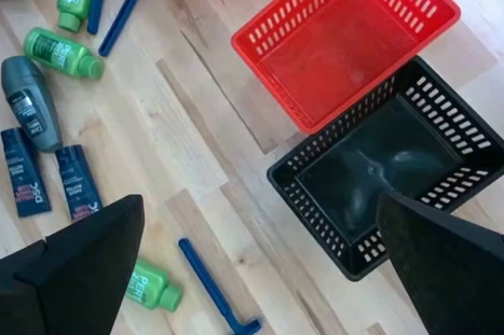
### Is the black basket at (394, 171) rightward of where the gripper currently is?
yep

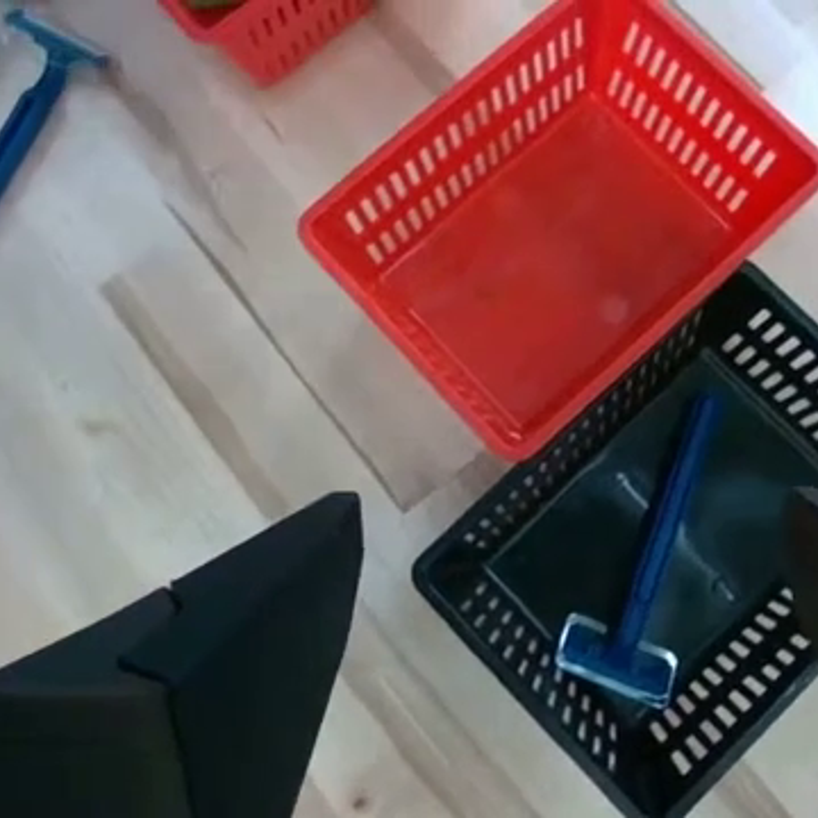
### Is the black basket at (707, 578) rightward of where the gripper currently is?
yep

